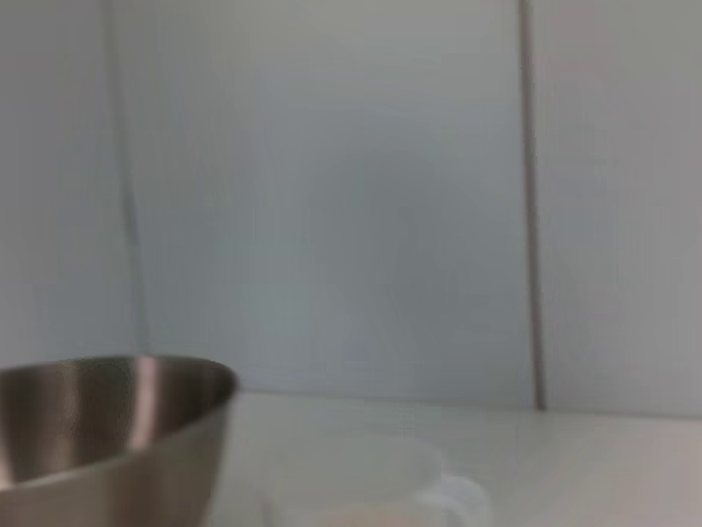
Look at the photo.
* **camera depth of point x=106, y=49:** 72 cm
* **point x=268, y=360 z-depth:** 69 cm
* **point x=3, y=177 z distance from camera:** 81 cm
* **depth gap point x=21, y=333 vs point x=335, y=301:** 19 cm
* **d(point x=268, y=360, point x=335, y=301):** 10 cm
